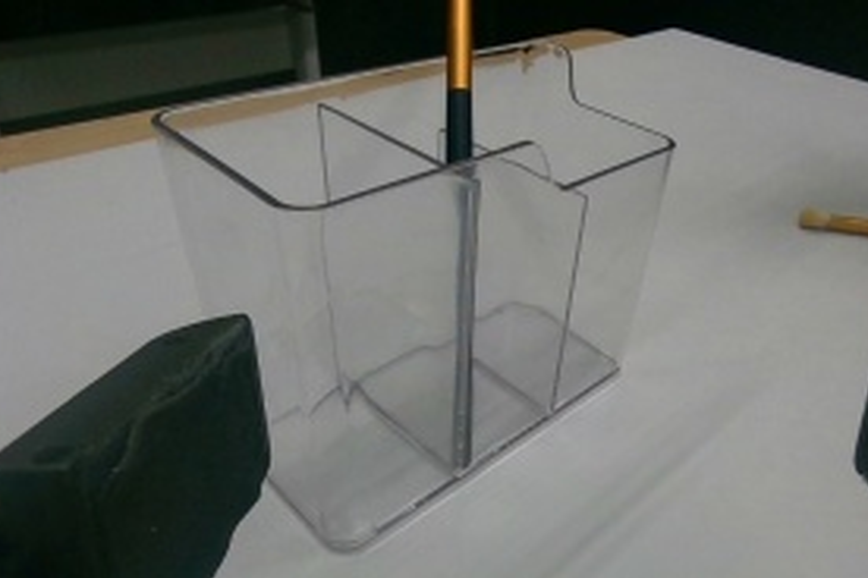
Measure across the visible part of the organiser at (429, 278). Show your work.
Real size ≈ 11.7 cm
Edge pixels: (397, 69), (494, 456)
Apparent size = √((494 - 397)² + (456 - 69)²) = 399 px
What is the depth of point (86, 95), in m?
1.486
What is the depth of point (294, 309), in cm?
13.2
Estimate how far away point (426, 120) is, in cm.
20.6
